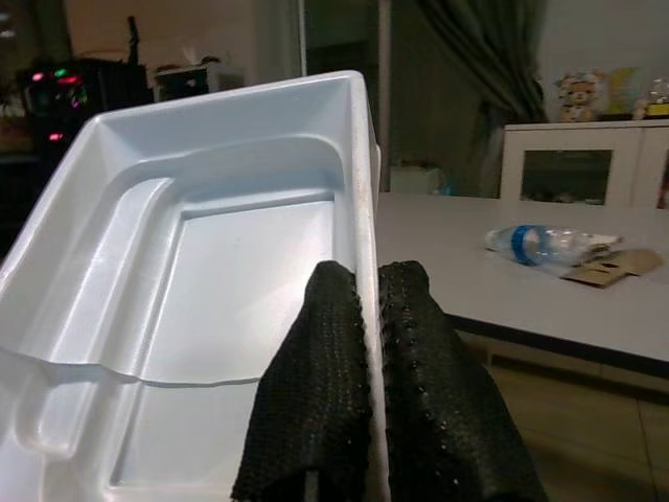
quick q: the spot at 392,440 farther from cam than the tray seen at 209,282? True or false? false
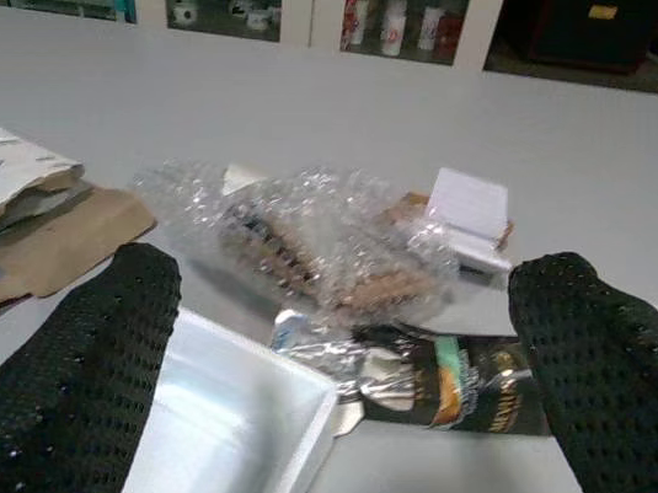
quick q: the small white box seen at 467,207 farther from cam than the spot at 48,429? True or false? true
